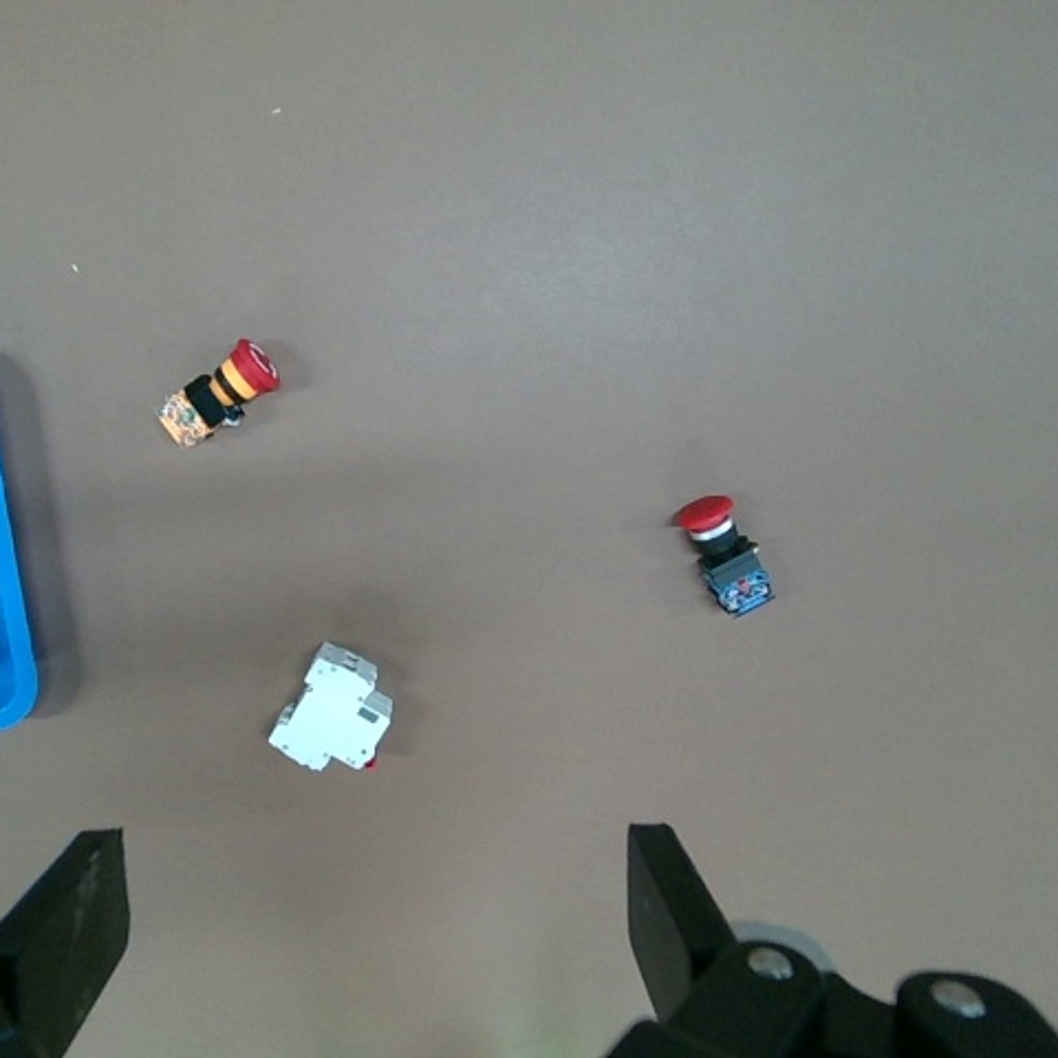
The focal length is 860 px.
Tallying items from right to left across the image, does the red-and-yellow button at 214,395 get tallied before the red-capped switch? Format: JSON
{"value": "no"}
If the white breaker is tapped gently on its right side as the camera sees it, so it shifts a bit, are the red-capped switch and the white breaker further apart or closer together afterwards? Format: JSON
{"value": "further apart"}
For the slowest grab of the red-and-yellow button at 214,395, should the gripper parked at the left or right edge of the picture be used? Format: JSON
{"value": "right"}
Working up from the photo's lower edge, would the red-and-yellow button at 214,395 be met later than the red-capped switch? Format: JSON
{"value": "yes"}
